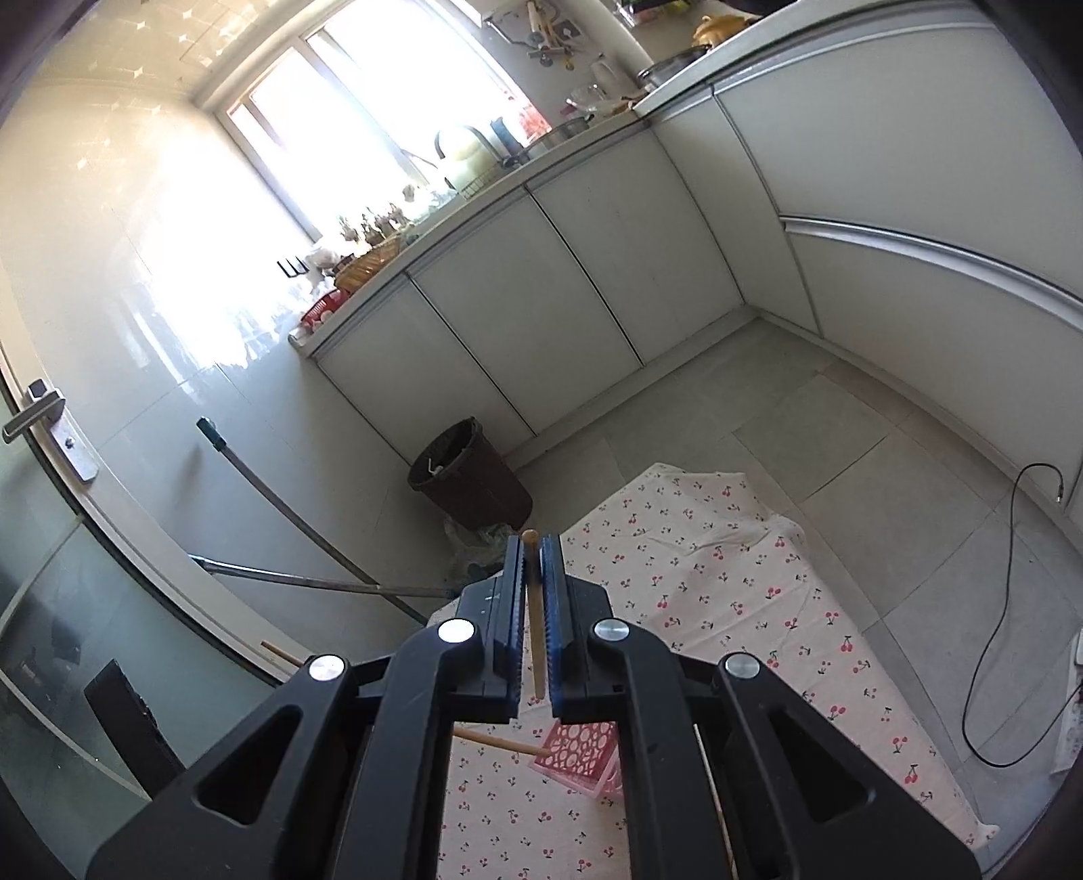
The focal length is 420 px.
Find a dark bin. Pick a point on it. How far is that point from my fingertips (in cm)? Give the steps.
Where the fingertips would meet: at (537, 563), depth ≈ 12.9 cm
Dark bin: at (472, 484), depth ≈ 106.5 cm
Ahead = object depth − fingertip depth = 106.5 − 12.9 = 93.6 cm
Right of the fingertips ≈ -16.1 cm
Down from the fingertips ≈ 5.6 cm
Straight-line distance = √(ahead² + right² + down²) = √(93.6² + (-16.1)² + 5.6²) = 95.1 cm
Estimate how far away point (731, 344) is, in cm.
119.6
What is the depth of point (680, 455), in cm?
100.0
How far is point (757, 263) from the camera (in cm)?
91.1
